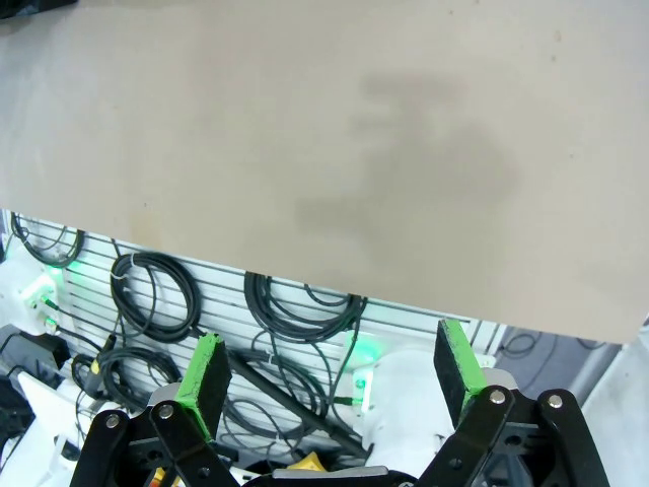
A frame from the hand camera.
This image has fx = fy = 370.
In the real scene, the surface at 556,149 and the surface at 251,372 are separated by 55 centimetres, point to point.
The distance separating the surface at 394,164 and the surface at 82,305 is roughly 70 centimetres.
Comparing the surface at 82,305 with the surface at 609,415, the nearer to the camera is the surface at 82,305.
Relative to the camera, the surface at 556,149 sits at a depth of 27 centimetres.
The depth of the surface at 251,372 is 60 centimetres.
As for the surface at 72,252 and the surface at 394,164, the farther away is the surface at 72,252.
